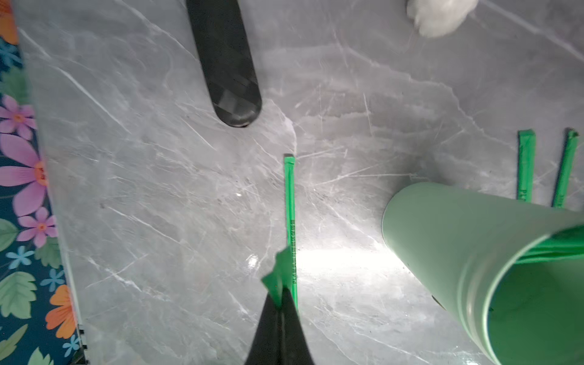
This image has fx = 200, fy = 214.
the surface at (x=305, y=29)–the storage container located at (x=443, y=228) distance	25.0 centimeters
the surface at (x=366, y=337) behind the surface at (x=457, y=198) (depth)	11.6 centimeters
range to the storage container located at (x=443, y=228)	16.8 centimeters
the surface at (x=502, y=86) observed depth	23.7 centimeters
the surface at (x=420, y=105) / the surface at (x=366, y=337) distance	30.6 centimeters
the surface at (x=420, y=105) depth from viewpoint	24.8 centimeters
depth reading for the surface at (x=386, y=97)	25.1 centimeters
the surface at (x=305, y=29) camera distance	25.0 centimeters
